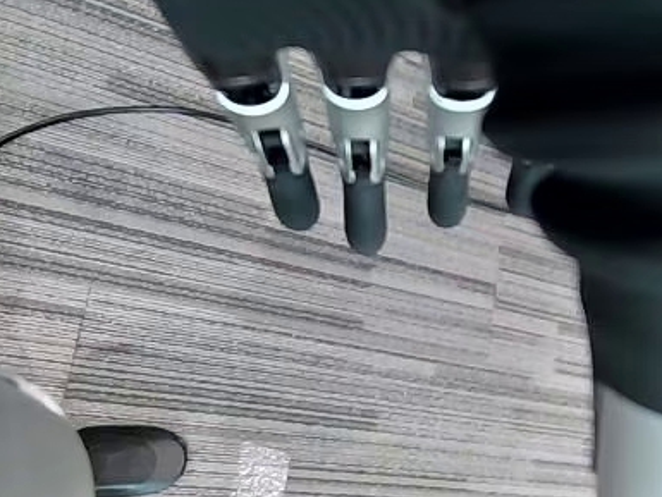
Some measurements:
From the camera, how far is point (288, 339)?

about 23.8 inches

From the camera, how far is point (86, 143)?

about 24.0 inches

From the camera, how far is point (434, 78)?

about 4.8 inches

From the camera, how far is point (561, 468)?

about 25.3 inches

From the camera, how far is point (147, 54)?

about 25.5 inches

